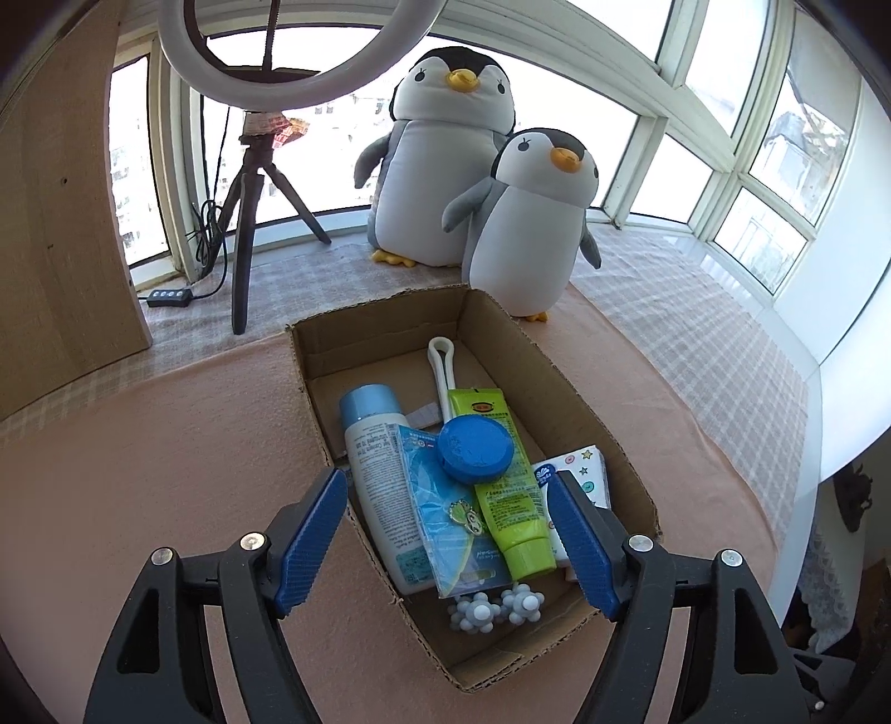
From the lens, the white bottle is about 22.6 centimeters away.
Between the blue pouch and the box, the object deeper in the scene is the box.
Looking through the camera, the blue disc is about 21.2 centimeters away.
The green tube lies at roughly 19.9 centimeters from the camera.
